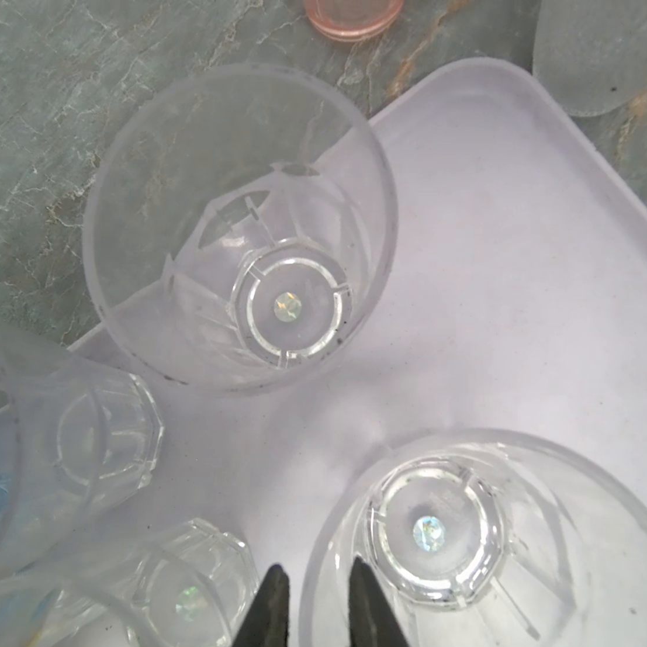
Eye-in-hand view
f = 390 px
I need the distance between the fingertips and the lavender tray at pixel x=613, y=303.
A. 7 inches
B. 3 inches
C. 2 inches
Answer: A
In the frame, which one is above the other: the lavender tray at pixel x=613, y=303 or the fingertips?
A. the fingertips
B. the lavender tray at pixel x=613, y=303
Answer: B
